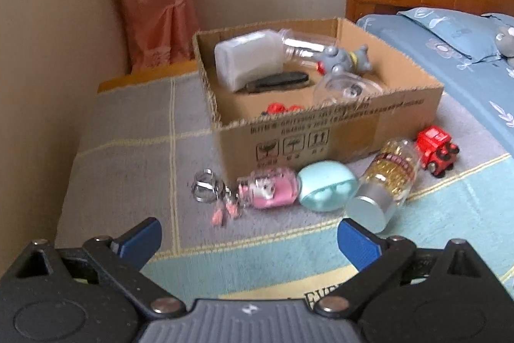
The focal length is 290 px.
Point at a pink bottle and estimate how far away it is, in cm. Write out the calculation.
Position in the image: (275, 187)
Endpoints: (238, 193), (298, 183)
Size in the image = √((298 - 238)² + (193 - 183)²) = 61 px
Real size ≈ 5.3 cm
Distance from the camera = focal length × real size / size in the image = 290 × 5.3 / 61 = 25.2 cm
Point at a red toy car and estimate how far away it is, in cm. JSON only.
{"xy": [439, 154], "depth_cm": 25.7}
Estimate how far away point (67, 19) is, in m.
0.421
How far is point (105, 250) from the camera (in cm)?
8.7
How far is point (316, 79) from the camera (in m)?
0.387
